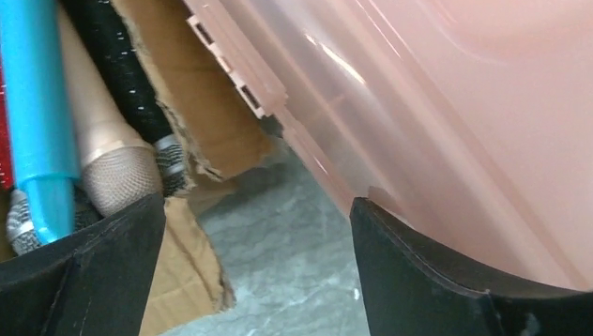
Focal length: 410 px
Measured from the camera, the closer of the spot at [289, 296] and the spot at [38, 159] is the spot at [38, 159].
The spot at [301, 187] has a depth from the camera of 13 inches.
A straight line from the spot at [240, 192] to the spot at [138, 152] would be 4 inches long.
The spot at [138, 152] appears at a camera distance of 9 inches.
The camera's distance to the spot at [53, 35] comes out to 9 inches.
The z-distance from the camera to the spot at [240, 192] is 13 inches.
